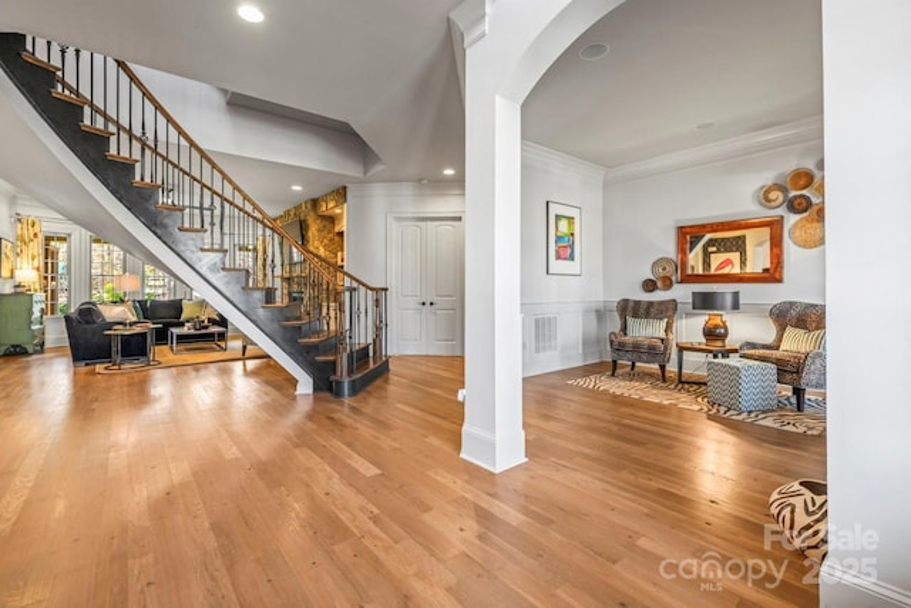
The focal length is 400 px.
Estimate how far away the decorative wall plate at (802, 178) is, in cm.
441.8
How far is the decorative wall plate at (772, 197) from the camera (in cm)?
460.9
